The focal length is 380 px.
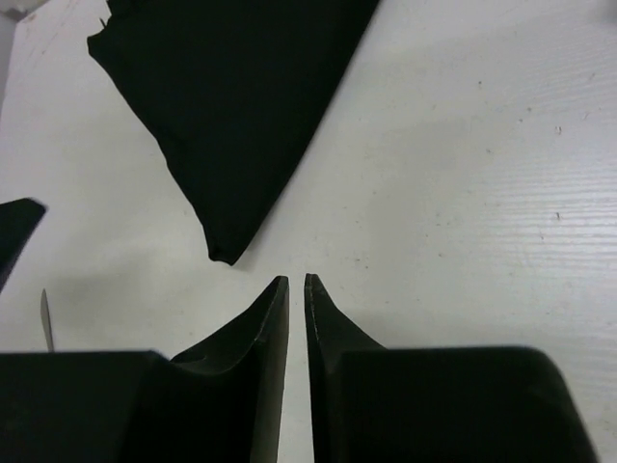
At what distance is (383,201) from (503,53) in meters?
0.104

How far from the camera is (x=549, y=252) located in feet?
0.605

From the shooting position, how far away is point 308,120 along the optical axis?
0.263 meters

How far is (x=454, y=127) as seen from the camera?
0.216 m

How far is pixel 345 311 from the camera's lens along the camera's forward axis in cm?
23.7

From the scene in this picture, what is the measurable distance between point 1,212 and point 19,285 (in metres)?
0.302

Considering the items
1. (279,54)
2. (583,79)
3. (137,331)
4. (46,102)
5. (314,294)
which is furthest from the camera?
(46,102)

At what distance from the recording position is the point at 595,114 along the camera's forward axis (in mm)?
182

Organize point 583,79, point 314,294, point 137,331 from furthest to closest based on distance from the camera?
point 137,331, point 583,79, point 314,294

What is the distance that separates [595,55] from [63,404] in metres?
0.244

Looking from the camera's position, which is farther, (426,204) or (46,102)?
(46,102)

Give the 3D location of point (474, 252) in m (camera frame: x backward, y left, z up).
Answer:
(-0.202, -0.087, -0.010)

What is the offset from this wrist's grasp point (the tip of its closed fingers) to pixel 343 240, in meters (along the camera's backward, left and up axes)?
(-0.094, -0.026, 0.015)

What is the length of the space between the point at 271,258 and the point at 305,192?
5.2 cm

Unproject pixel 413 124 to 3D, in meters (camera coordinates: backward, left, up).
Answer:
(-0.229, -0.062, 0.066)

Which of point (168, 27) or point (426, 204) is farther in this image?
point (168, 27)

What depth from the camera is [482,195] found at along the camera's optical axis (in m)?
0.204

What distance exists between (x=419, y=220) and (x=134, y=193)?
277mm

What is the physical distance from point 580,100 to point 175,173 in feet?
0.917

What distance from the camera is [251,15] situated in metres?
0.296

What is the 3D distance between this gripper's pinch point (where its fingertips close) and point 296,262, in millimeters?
111

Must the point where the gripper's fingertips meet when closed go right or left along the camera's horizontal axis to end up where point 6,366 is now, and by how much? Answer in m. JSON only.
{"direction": "left", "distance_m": 0.022}

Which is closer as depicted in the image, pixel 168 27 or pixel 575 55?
pixel 575 55

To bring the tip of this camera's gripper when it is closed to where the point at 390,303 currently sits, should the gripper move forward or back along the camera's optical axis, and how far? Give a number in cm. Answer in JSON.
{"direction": "forward", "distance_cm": 7.3}

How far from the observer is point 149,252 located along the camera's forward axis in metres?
0.343

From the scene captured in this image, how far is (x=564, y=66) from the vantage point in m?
0.191

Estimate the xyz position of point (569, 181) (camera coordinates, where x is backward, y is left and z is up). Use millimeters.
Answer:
(-184, -126, 26)
